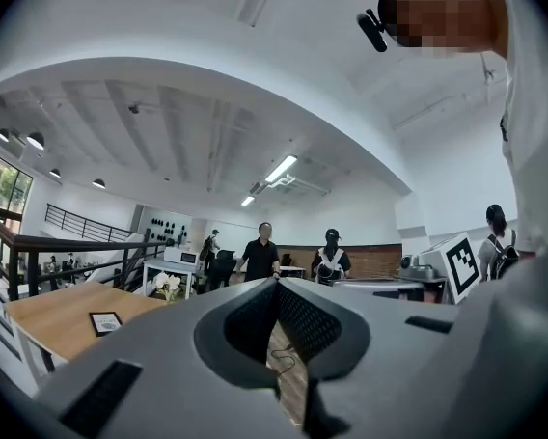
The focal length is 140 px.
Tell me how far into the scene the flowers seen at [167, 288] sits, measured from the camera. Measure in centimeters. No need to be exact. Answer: 62 cm.
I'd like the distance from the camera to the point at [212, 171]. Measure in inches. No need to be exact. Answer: 162 in.
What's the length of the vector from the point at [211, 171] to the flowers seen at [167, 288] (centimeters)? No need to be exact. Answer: 417 cm.
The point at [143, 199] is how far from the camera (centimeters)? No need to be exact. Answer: 482 cm.
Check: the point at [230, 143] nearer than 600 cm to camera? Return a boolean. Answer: True
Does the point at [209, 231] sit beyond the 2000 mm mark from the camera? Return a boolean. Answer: True
